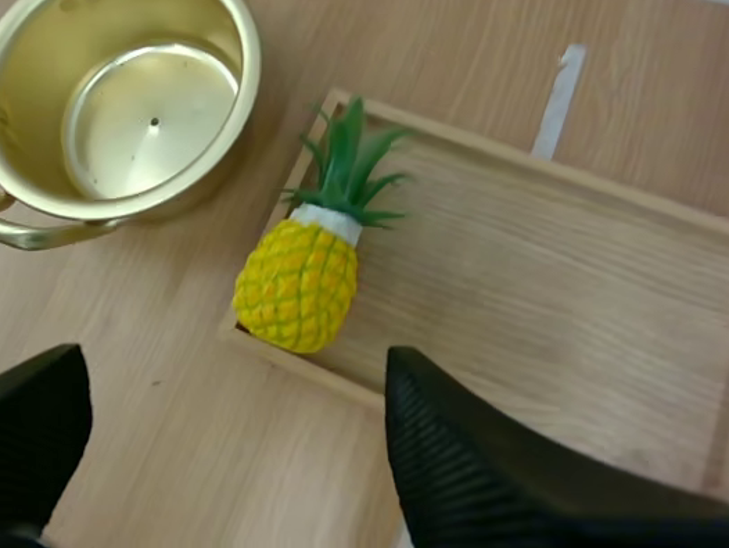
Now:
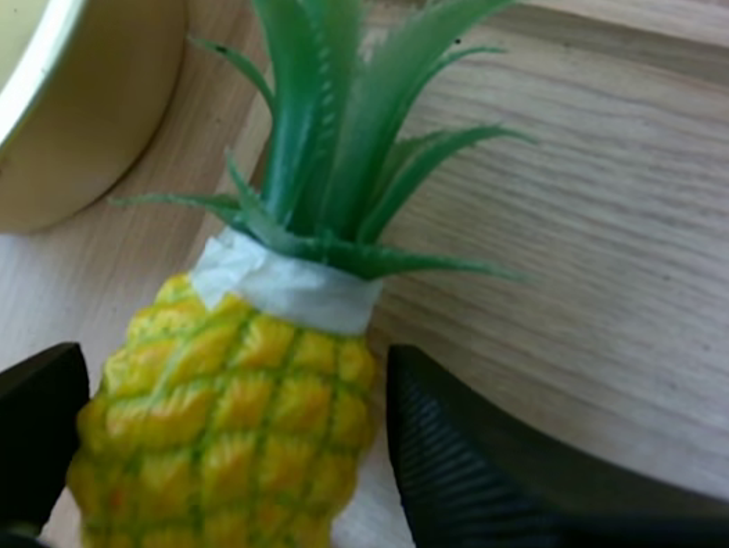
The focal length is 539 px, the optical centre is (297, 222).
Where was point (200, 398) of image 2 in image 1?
[302, 255]
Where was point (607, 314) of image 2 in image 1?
[445, 253]
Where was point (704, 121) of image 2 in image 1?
[479, 179]
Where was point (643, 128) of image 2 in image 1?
[458, 180]
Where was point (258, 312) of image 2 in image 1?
[322, 228]
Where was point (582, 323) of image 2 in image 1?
[435, 258]
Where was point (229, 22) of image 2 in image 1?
[272, 120]
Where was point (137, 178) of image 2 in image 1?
[219, 195]
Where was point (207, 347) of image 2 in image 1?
[305, 238]
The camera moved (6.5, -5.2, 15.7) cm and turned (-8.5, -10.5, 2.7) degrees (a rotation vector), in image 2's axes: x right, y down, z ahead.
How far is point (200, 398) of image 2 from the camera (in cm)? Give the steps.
Same point in image 1: (302, 255)
Lens distortion: small
Corrected for the turn = (302, 255) rotated by (8.5, 10.5, -2.7) degrees = (402, 172)
Shift in y = 172 - 398 = -226 px
Pixels from centre = 172 - 222 = -50 px
Depth = (focal length * move down - pixels from centre * move ahead) / shift = (539 * (-5.2) - (-50) * 15.7) / (-226) = (-2802.8 - (-785)) / (-226) = -2017.8 / (-226) = 8.9 cm
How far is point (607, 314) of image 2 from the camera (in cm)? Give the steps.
Same point in image 1: (445, 253)
Lens distortion: small
Corrected for the turn = (445, 253) rotated by (8.5, 10.5, -2.7) degrees = (559, 162)
Shift in y = 162 - 314 = -152 px
Pixels from centre = 162 - 222 = -60 px
Depth = (focal length * move down - pixels from centre * move ahead) / shift = (539 * (-5.2) - (-60) * 15.7) / (-152) = (-2802.8 - (-942)) / (-152) = -1860.8 / (-152) = 12.2 cm
